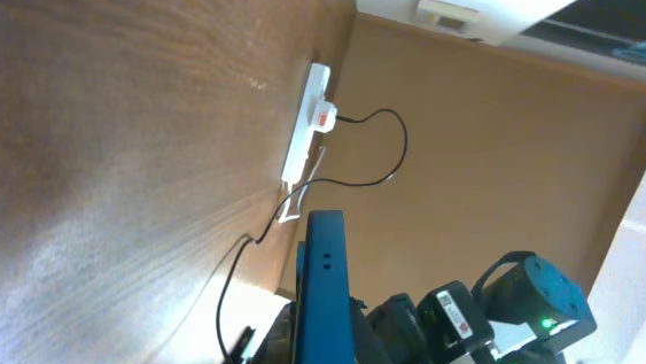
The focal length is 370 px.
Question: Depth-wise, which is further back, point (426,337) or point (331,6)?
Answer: point (331,6)

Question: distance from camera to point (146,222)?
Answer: 0.252 metres

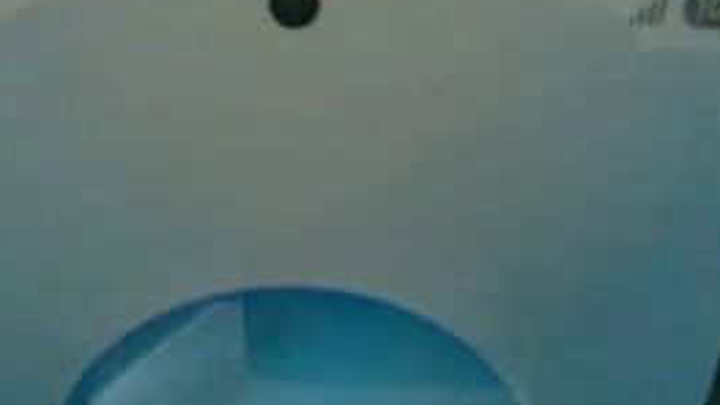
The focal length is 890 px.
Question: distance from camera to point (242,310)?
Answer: 0.070 metres

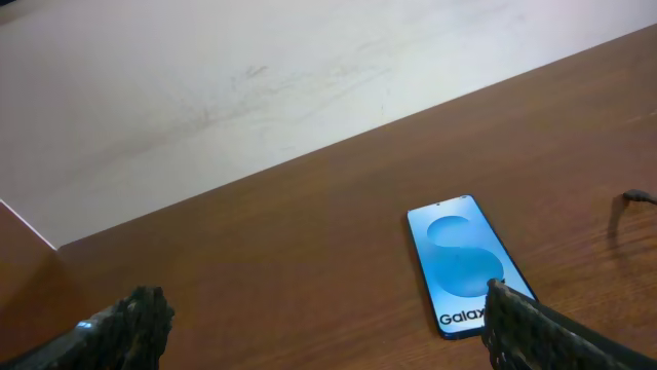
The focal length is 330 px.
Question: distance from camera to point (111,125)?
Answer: 0.567 metres

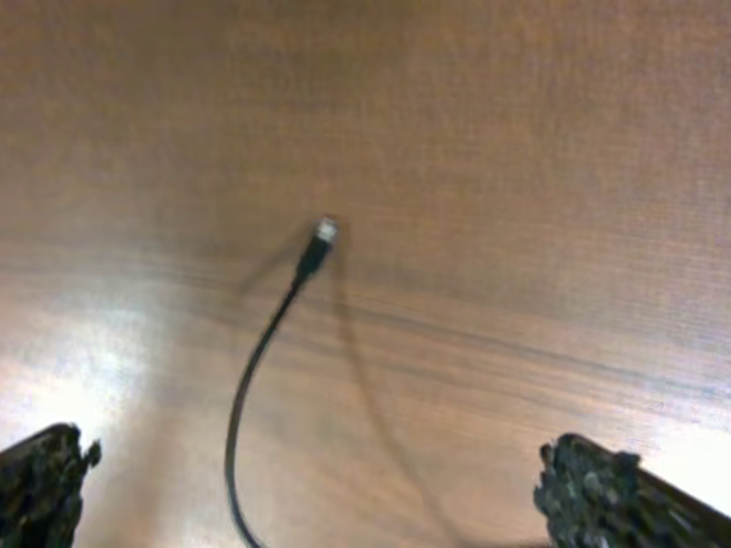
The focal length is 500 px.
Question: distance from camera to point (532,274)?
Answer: 0.208 metres

